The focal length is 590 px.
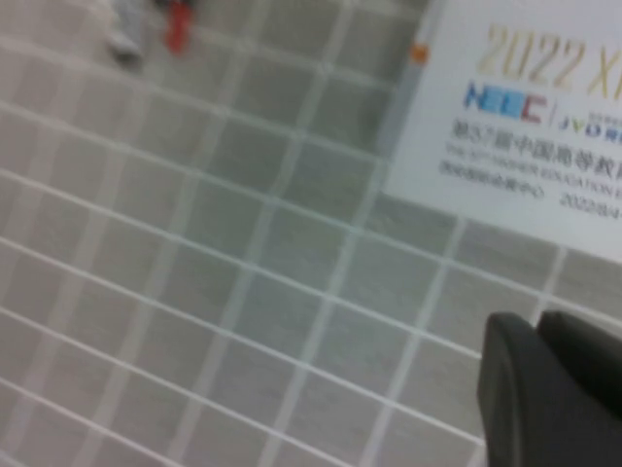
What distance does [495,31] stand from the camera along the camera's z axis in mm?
238

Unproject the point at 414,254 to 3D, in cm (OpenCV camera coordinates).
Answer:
(5.6, 0.7, 29.5)

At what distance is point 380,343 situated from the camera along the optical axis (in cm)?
29.7

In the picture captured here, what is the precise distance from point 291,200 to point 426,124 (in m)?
0.093

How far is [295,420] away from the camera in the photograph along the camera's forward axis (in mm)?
307

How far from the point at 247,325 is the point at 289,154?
94mm

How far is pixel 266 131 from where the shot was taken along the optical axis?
31.7 centimetres

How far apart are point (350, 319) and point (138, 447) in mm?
140

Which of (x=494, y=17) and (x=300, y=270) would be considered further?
(x=300, y=270)

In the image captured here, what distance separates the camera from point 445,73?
0.796 ft

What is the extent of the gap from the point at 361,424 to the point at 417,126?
5.97 inches

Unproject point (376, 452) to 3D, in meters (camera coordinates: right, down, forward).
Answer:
(0.037, 0.107, 0.296)

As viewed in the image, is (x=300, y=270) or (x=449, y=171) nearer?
(x=449, y=171)

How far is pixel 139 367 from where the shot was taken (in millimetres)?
330

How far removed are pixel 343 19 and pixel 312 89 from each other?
39 millimetres

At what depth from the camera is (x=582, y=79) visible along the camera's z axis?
8.98 inches

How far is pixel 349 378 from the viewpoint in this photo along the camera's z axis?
0.986 ft

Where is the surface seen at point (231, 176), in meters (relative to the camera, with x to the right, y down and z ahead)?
(-0.039, -0.035, 0.320)

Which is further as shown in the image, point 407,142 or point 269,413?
point 269,413

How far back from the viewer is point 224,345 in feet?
1.041

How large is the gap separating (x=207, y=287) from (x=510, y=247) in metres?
0.158
